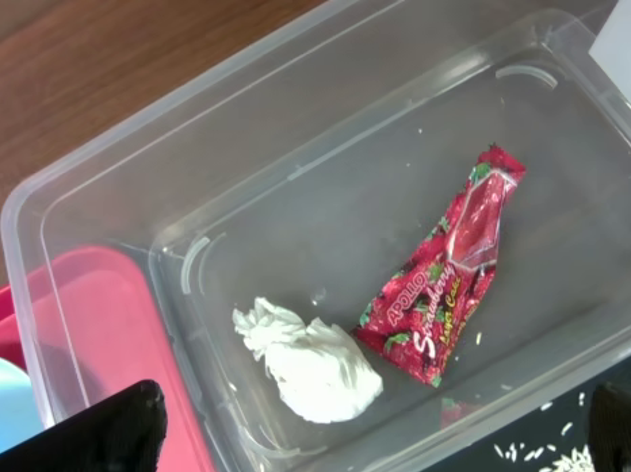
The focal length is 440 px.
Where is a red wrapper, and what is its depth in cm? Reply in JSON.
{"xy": [420, 310], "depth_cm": 24.3}
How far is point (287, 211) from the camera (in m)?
0.282
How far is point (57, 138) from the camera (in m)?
0.332
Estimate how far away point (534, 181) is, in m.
0.264
